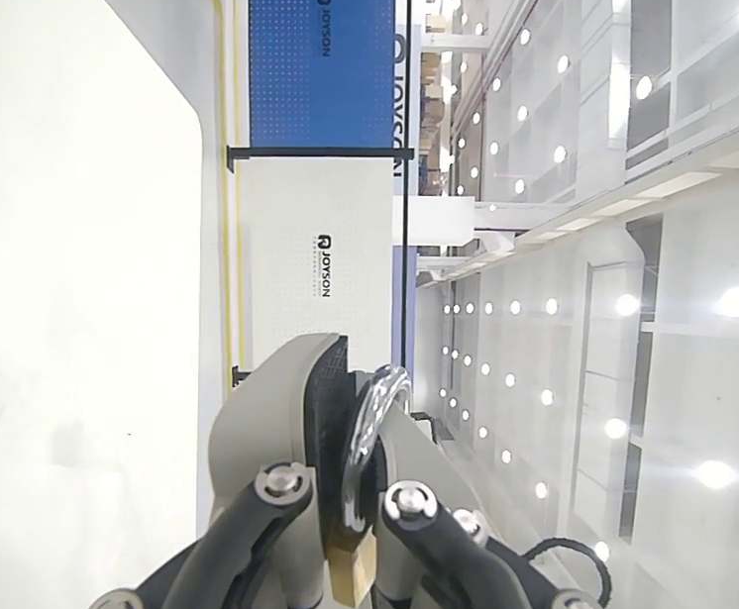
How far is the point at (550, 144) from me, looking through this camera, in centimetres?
799.9

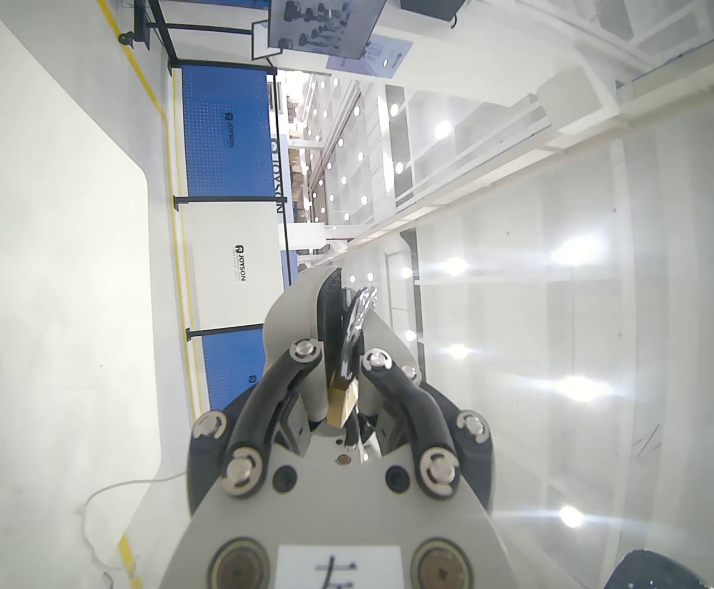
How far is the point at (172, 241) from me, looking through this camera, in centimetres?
247.6

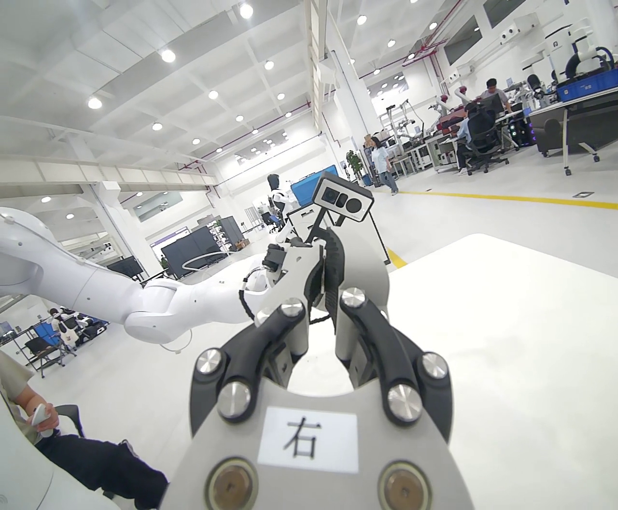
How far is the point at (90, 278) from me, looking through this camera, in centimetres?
43.7

